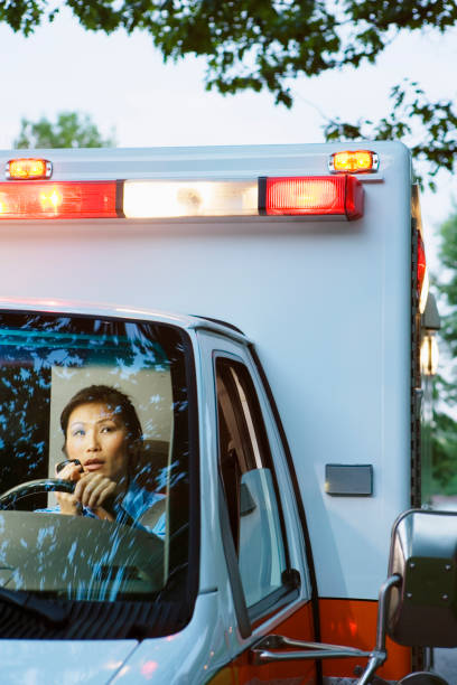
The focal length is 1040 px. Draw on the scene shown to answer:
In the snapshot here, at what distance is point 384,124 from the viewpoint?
428 inches

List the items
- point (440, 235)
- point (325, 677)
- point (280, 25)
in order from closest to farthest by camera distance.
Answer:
point (325, 677)
point (280, 25)
point (440, 235)

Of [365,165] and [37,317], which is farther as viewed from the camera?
[365,165]

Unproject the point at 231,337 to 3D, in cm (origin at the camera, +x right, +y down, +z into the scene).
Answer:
(1, -2, 318)

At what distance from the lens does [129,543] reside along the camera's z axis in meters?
2.44

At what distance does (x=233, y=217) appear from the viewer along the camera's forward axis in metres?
3.67

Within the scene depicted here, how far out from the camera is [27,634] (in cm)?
214

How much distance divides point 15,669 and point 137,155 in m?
2.23

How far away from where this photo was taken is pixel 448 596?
2.38 m

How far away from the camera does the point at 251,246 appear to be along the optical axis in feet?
12.1

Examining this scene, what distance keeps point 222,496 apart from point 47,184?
1.71m

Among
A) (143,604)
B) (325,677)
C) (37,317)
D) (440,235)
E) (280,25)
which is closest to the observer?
(143,604)

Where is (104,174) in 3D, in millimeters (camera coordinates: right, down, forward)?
(-453, -617, 3822)

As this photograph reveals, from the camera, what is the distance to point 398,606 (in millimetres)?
2387

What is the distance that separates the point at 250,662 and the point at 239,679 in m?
0.10

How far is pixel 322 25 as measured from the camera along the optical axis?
10.8m

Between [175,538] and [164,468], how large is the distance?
0.20m

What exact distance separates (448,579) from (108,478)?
0.85 metres

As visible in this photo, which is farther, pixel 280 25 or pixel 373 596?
pixel 280 25

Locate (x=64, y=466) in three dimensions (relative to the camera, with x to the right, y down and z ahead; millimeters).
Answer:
(-410, 310, 2609)

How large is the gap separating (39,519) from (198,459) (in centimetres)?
43

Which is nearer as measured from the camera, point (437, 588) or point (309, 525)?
point (437, 588)

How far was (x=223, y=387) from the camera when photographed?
9.59ft
